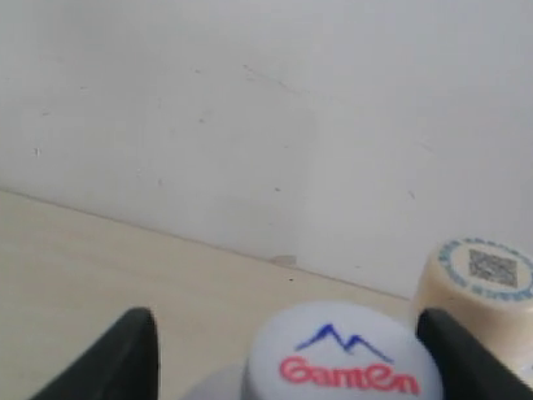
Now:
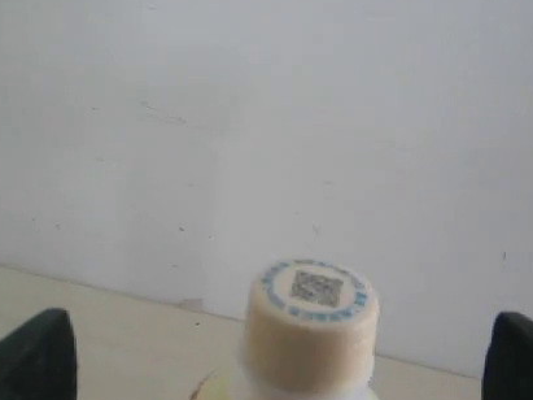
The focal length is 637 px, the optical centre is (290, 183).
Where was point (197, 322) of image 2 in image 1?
[290, 278]
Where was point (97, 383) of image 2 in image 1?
[202, 332]
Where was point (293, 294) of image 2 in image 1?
[472, 272]
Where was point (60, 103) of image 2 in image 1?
[165, 64]
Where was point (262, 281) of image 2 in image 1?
[439, 258]
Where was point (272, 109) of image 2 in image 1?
[375, 73]
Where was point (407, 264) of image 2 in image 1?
[504, 230]
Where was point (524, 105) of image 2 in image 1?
out of view
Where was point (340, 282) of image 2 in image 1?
[513, 262]
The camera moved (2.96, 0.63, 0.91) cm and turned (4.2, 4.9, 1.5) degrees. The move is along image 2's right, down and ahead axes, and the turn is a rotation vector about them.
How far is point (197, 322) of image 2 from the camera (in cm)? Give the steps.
In image 1: (290, 278)
Lens distortion: small
Corrected for the turn = (290, 278) rotated by (-4.2, -4.9, -1.5) degrees = (238, 327)
Shift in x = 238 - 197 = 41 px
Pixels from centre = 238 - 290 = -52 px
Depth = (focal length * move right - pixels from centre * move ahead) / shift = (637 * 2.96 - (-52) * 0.91) / 41 = (1885.52 - (-47.32)) / 41 = 1932.84 / 41 = 47.1 cm
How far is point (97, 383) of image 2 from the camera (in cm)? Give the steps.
In image 1: (202, 332)
Lens distortion: small
Corrected for the turn = (202, 332) rotated by (-4.2, -4.9, -1.5) degrees = (148, 388)
Shift in x = 148 - 97 = 51 px
Pixels from centre = 148 - 290 = -142 px
Depth = (focal length * move right - pixels from centre * move ahead) / shift = (637 * 2.96 - (-142) * 0.91) / 51 = (1885.52 - (-129.22)) / 51 = 2014.74 / 51 = 39.5 cm
